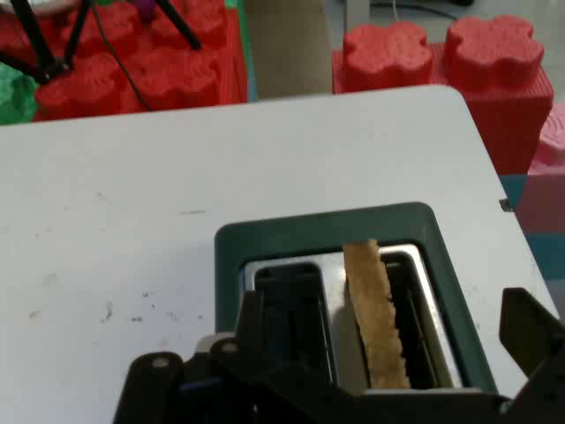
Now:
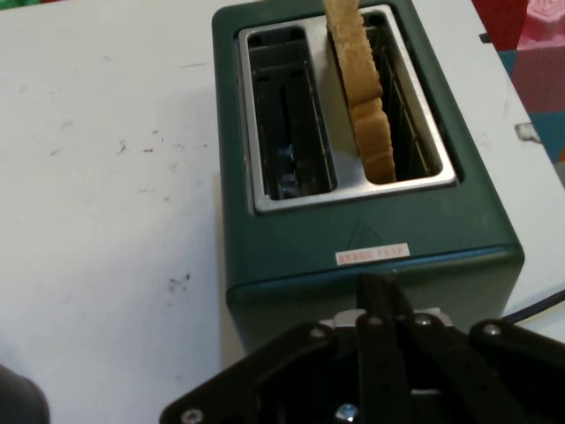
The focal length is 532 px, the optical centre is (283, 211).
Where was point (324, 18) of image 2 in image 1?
[342, 259]
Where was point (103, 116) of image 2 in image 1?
[91, 270]
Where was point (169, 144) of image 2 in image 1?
[161, 312]
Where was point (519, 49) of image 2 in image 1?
[530, 173]
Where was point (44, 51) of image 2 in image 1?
[35, 184]
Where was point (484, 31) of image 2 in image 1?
[504, 196]
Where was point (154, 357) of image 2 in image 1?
out of view
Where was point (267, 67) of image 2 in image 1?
[274, 296]
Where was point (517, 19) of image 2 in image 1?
[528, 146]
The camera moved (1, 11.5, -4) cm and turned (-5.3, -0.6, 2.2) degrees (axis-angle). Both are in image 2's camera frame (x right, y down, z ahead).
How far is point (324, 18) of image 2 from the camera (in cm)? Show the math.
In image 1: (342, 259)
Lens distortion: small
Without the rotation = (342, 259) rotated by (5.3, 0.6, -2.2) degrees = (348, 207)
Parallax in y = 207 - 18 = 189 px
Pixels from centre = 207 - 211 = -4 px
Depth = (focal length * move down - pixels from centre * move ahead) / parallax = (532 * 11.5 - (-4) * (-4)) / 189 = (6118 - 16) / 189 = 6102 / 189 = 32.3 cm
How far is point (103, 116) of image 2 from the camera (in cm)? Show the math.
In image 1: (91, 270)
Lens distortion: small
Without the rotation = (91, 270) rotated by (5.3, 0.6, -2.2) degrees = (100, 228)
Parallax in y = 228 - 116 = 112 px
Pixels from centre = 228 - 211 = 17 px
Depth = (focal length * move down - pixels from centre * move ahead) / parallax = (532 * 11.5 - 17 * (-4)) / 112 = (6118 - (-68)) / 112 = 6186 / 112 = 55.2 cm
